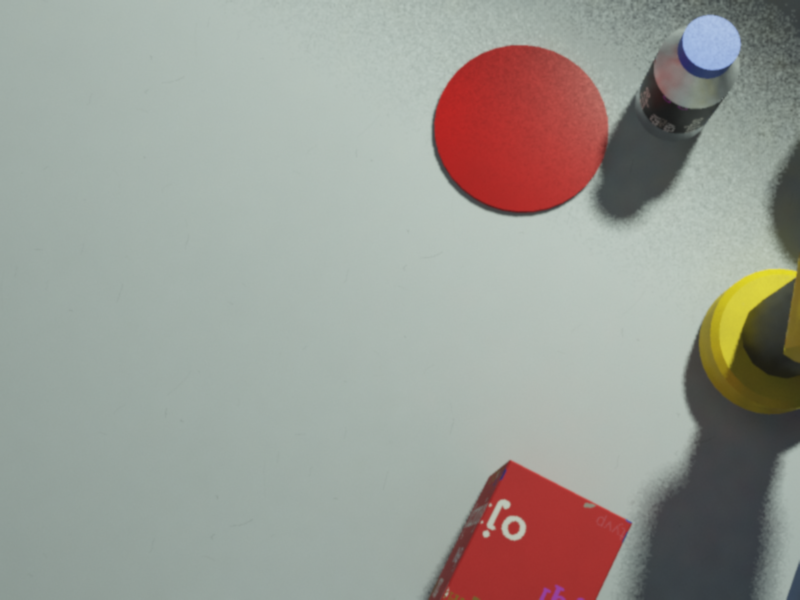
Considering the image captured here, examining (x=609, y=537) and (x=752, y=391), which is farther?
(x=752, y=391)

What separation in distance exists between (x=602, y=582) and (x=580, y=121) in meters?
0.295

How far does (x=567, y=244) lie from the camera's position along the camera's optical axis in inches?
29.89

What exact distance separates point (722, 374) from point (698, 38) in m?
0.181

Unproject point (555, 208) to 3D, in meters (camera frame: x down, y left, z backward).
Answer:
(-0.053, -0.091, -0.763)

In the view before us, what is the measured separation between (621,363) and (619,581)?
0.122 m

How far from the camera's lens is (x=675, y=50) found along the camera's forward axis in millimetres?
696

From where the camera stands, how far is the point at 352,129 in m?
0.772

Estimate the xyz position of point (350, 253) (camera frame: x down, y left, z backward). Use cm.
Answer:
(-2.7, 2.9, -75.8)

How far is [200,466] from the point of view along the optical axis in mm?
734

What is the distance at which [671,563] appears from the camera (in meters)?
0.725

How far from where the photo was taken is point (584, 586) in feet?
1.927

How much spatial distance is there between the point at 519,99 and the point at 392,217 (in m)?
0.103

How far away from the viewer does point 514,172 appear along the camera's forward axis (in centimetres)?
76.3

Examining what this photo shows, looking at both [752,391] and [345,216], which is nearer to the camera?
[752,391]

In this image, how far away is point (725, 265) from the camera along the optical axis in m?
0.757

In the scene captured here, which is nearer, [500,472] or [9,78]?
[500,472]
